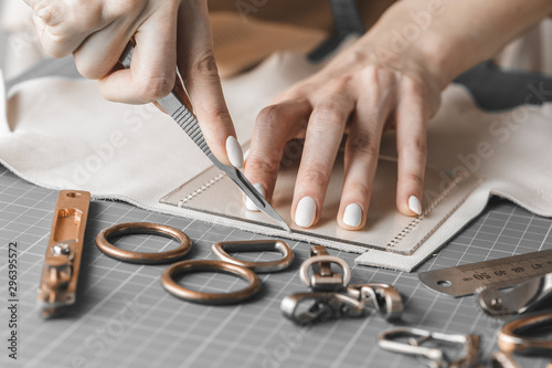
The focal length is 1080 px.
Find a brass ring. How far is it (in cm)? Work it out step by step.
Position in the image: (211, 267)
Endpoints: (161, 279), (259, 285)
Size in pixels = √((259 − 161)² + (285 − 279)²) = 98 px
True size ≈ 3.5 cm
Depth = focal length × true size ÷ size in pixels = 1080 × 3.5 ÷ 98 = 38.6 cm
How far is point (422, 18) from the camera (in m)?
0.567
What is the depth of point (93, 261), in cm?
40.0
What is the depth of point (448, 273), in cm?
40.2
